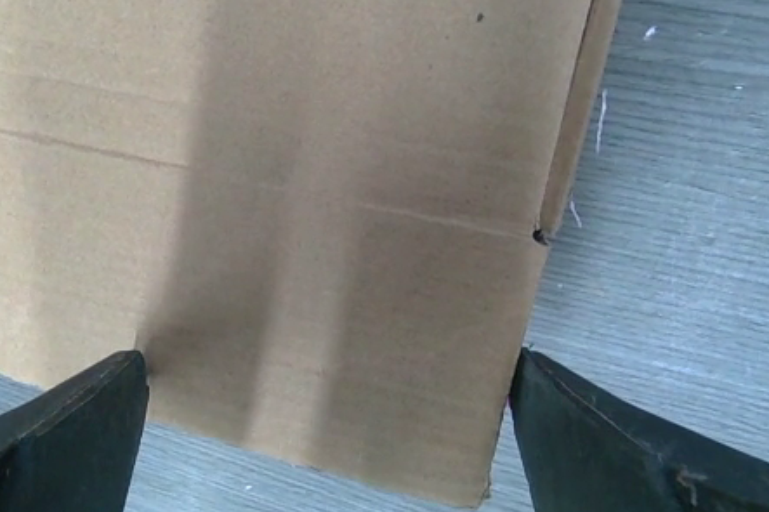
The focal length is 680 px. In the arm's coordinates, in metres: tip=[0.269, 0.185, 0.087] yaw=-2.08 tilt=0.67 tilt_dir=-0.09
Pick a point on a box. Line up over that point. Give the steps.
Box: pixel (219, 115)
Where the gripper would land: (321, 360)
Offset right in the picture ≈ -0.021 m
Offset up in the picture ≈ 0.052 m
Picture right, in the arm's axes = (cos(yaw), sin(yaw)) = (cos(-2.08), sin(-2.08)) = (-0.487, -0.873)
Picture up, in the arm's axes = (-sin(yaw), cos(yaw)) = (0.873, -0.487)
Move = offset right · picture right + offset up · picture up = -0.021 · (-0.487, -0.873) + 0.052 · (0.873, -0.487) = (0.056, -0.007) m
Target = tip + move = (0.269, 0.185) + (0.056, -0.007) = (0.325, 0.178) m
Distance to move = √(0.056² + (-0.007)²) = 0.056 m
Lined up before moving (within 0.02 m)? 0.056 ≥ 0.02, so no
